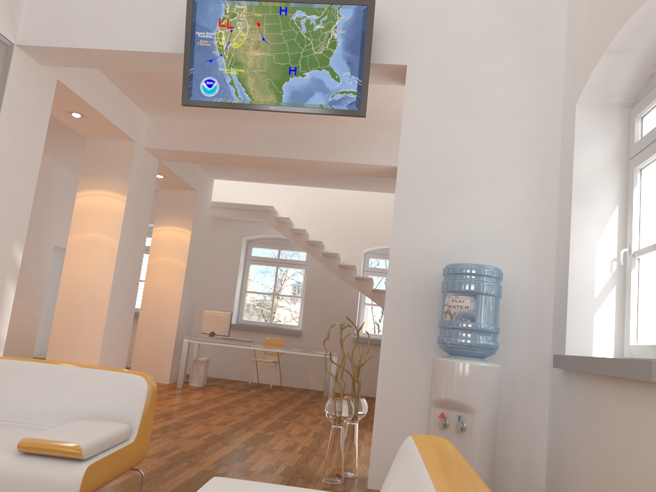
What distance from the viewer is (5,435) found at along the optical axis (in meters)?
2.55

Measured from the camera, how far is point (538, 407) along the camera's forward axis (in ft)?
12.2

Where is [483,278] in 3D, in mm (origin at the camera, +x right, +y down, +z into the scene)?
(948, 201, 3465)

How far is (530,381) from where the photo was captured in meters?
3.74

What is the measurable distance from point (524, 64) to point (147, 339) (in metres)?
6.75

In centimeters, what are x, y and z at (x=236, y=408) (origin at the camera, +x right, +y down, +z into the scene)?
(-109, 193, 675)

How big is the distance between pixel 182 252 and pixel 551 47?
20.7 ft

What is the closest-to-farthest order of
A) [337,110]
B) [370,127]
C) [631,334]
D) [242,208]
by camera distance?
[631,334] < [337,110] < [370,127] < [242,208]

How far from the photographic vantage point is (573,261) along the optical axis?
3544mm

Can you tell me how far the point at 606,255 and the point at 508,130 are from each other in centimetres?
111

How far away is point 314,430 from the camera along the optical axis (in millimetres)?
5782

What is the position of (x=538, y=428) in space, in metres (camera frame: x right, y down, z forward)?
(1.37, 1.19, 3.69)

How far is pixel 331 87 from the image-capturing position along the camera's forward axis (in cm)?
412

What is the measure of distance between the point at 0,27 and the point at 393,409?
162 inches

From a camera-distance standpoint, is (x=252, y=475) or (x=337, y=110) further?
(x=337, y=110)

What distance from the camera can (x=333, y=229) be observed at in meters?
10.6

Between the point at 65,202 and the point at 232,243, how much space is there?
2.99m

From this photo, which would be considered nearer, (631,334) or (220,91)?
(631,334)

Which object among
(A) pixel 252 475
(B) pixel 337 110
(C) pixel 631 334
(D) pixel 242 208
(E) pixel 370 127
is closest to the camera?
(C) pixel 631 334

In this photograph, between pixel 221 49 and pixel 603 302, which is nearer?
pixel 603 302

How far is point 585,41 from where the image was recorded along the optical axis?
3621 mm

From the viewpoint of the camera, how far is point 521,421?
12.2ft

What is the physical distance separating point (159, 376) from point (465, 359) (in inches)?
246
